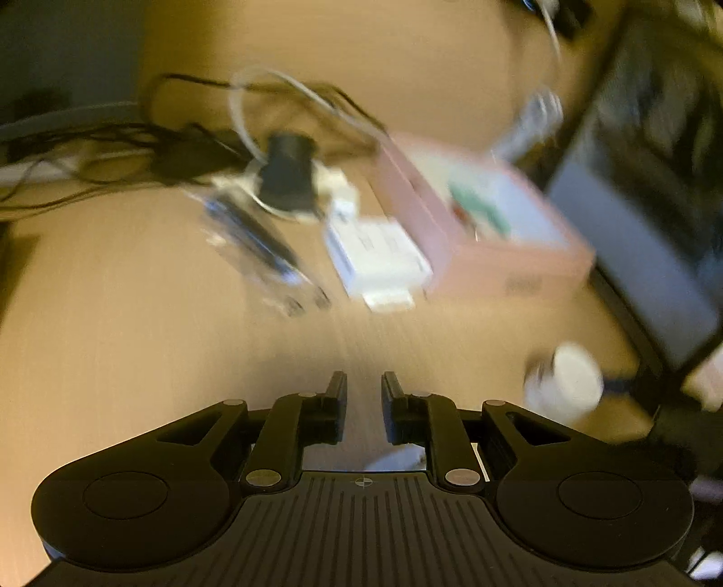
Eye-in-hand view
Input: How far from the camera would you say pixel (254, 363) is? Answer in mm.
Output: The depth is 200 mm.
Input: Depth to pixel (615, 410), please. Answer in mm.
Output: Pixel (615, 410) sits about 256 mm away.
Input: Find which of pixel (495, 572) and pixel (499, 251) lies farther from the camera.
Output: Pixel (499, 251) is the farther one.
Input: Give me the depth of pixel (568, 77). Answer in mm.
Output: About 396 mm from the camera.
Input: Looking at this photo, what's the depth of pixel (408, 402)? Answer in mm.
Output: Roughly 104 mm from the viewpoint.
